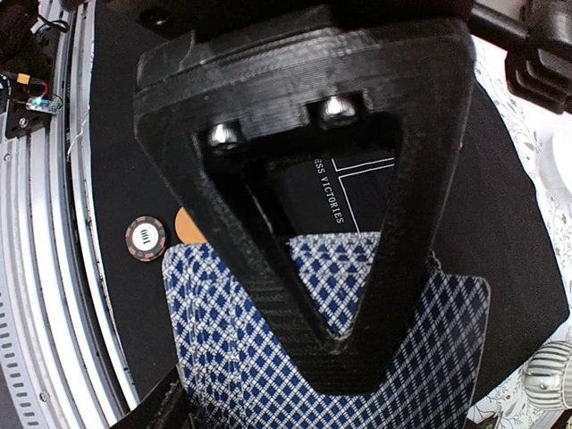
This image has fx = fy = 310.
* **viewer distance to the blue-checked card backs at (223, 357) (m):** 0.07
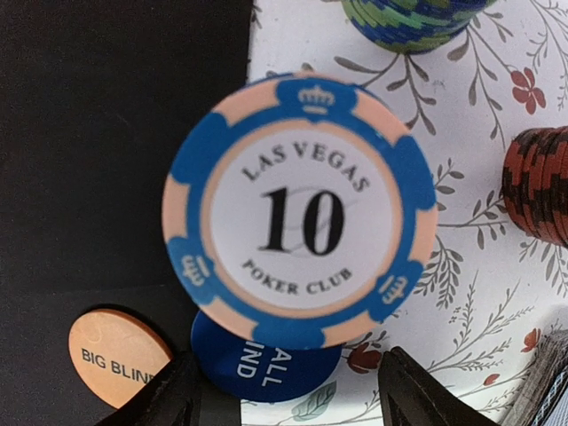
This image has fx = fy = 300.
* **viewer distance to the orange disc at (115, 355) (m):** 0.09
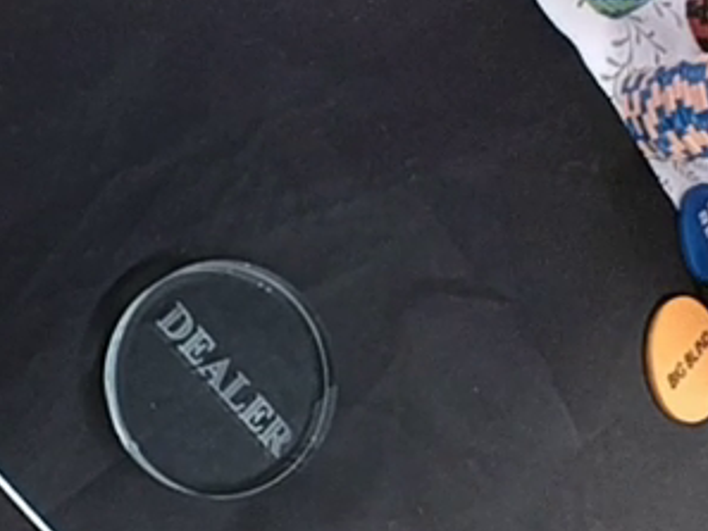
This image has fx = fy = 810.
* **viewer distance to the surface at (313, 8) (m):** 0.24
